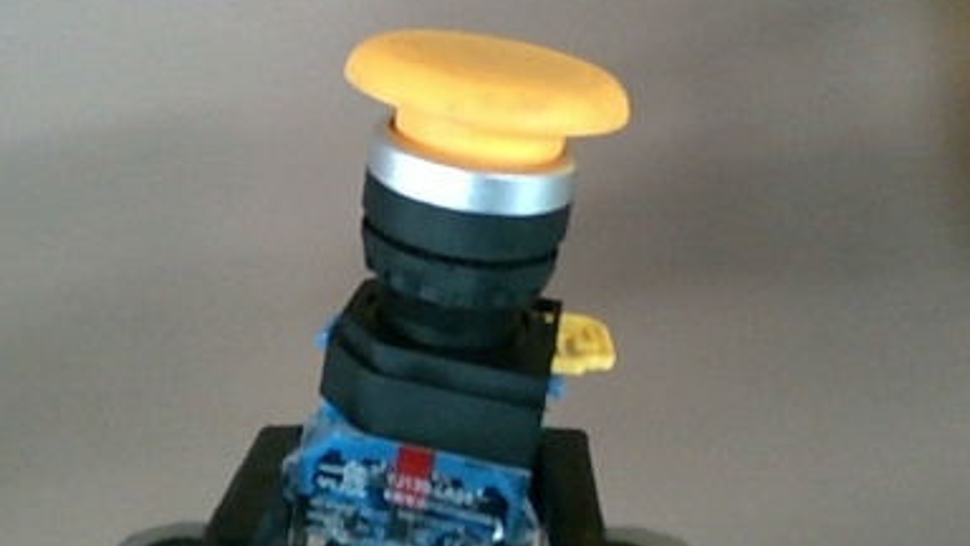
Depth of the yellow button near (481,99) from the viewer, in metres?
0.132 m.

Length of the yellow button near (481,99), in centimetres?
4.0 cm.

